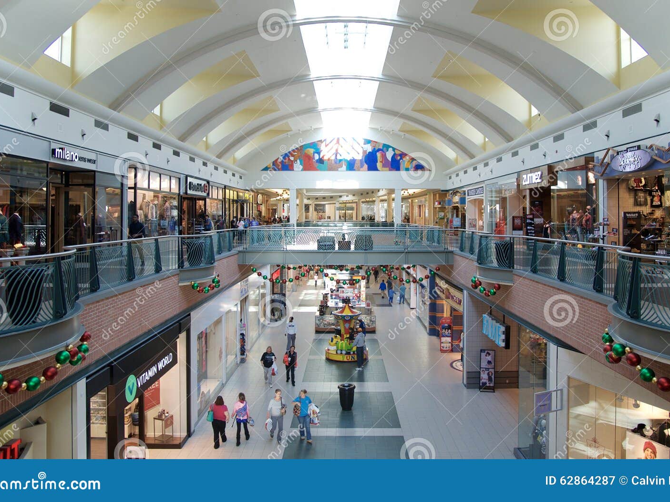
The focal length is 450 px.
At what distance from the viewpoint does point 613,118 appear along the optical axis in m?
11.2

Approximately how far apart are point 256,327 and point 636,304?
1767cm

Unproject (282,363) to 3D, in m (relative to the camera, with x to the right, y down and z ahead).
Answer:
(-1.92, 4.11, 16.49)

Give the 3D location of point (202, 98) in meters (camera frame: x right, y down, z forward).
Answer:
(-5.05, -5.83, 17.34)

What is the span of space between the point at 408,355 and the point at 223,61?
43.2ft

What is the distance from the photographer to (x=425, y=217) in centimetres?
3576

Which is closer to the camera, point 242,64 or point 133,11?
point 133,11

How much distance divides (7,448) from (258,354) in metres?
13.1

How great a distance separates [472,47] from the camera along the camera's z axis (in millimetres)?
13528

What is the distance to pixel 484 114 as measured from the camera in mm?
18919

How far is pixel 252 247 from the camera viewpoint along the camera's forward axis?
53.4 feet

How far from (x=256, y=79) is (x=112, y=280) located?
12754mm

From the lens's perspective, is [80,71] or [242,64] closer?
[80,71]

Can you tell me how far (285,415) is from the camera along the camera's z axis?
1187cm

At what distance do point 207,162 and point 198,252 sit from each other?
12.6 metres

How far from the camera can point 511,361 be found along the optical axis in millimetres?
14070

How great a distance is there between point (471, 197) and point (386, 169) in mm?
6885

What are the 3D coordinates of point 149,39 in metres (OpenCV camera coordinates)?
(-4.79, -5.49, 11.83)

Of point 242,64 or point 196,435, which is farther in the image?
point 242,64

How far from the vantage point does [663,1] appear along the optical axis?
846cm

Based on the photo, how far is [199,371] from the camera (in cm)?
1212
